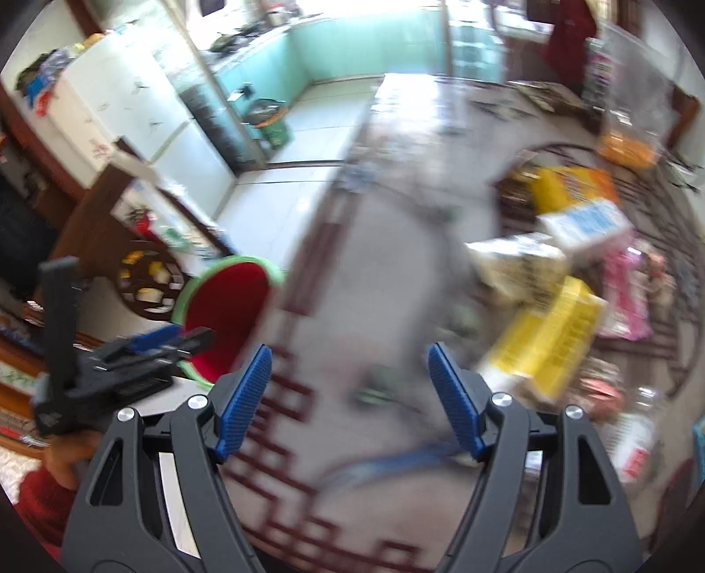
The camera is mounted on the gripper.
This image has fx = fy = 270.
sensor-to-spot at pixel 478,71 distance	780 millimetres
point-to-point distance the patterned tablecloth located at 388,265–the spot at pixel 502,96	472 millimetres
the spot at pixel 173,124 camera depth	1124 millimetres
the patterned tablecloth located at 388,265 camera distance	296 millimetres
